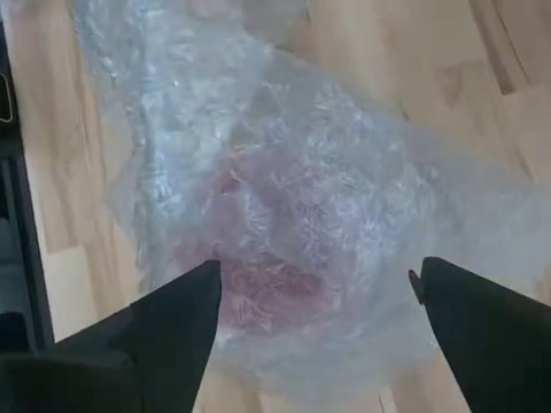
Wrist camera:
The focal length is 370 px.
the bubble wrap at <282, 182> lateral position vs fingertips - Left by 13 mm.
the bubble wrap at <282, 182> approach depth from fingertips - 153 mm.
